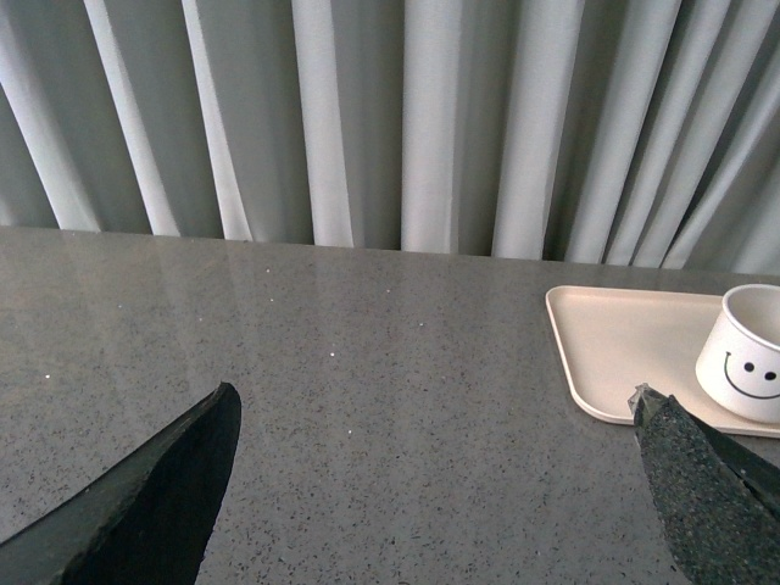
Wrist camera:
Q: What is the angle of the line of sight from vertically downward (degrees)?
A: 60
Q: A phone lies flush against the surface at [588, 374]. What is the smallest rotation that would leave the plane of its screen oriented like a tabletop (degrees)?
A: 1
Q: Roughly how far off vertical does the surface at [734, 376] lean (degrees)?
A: 4
